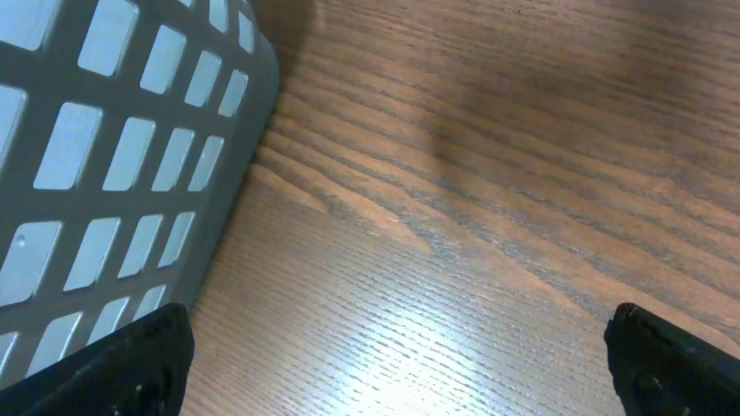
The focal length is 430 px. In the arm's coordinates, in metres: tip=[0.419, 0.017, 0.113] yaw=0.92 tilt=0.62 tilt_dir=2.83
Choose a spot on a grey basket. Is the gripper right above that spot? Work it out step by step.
Grey basket: pixel (123, 78)
Where the gripper would land: (447, 276)
Error right in the image ≈ -0.081 m
Error up in the image ≈ 0.065 m
Image right, in the arm's axes = (cos(yaw), sin(yaw)) = (cos(0.92), sin(0.92)) = (0.606, 0.796)
Image up, in the arm's axes = (-sin(yaw), cos(yaw)) = (-0.796, 0.606)
Move = error right × image right + error up × image up = -0.081 × (0.606, 0.796) + 0.065 × (-0.796, 0.606) = (-0.101, -0.025) m
New position = tip + move = (0.419, 0.017) + (-0.101, -0.025) = (0.318, -0.008) m
Distance to move = √((-0.101)² + (-0.025)²) = 0.104 m
Lined up (within 0.02 m)? 0.104 ≥ 0.02, so no
